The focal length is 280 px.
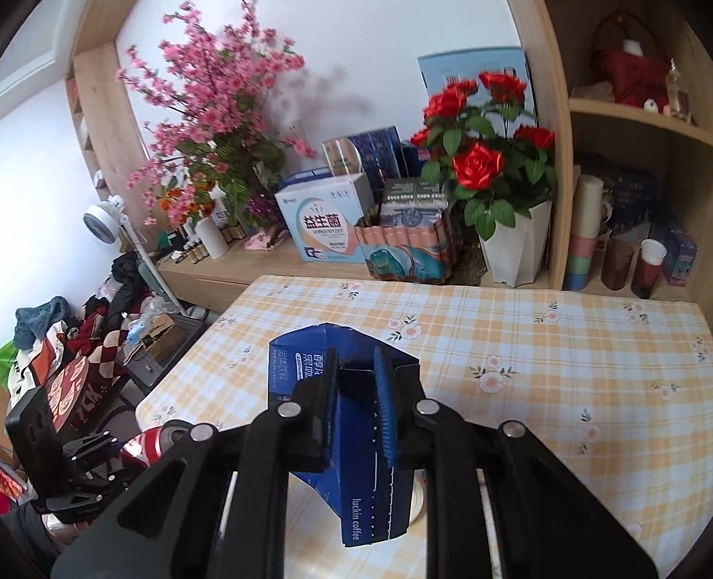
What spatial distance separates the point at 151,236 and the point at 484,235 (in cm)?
202.4

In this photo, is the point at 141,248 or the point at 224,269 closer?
the point at 224,269

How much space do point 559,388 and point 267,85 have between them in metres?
1.024

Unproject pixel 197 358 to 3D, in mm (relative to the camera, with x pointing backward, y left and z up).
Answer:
(-597, 388, -169)

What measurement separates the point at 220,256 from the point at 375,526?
51.44 inches

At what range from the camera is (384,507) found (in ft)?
0.394

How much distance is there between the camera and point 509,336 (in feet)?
1.359

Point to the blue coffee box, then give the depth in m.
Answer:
(369, 492), 0.119 m

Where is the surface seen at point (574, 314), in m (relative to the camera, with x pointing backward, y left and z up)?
(-0.396, -0.390, -0.045)

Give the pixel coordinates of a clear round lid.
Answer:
(417,499)

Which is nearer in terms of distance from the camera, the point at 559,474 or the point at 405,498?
the point at 559,474

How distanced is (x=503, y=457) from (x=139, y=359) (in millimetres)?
1464

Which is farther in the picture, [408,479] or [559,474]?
[408,479]

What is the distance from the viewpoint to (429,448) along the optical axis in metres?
0.071

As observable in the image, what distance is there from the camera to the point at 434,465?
0.062 metres

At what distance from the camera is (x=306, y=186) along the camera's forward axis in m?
0.721

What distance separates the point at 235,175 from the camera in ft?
3.059

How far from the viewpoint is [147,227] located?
5.094ft

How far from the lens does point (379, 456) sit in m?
0.120

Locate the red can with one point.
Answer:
(156,444)
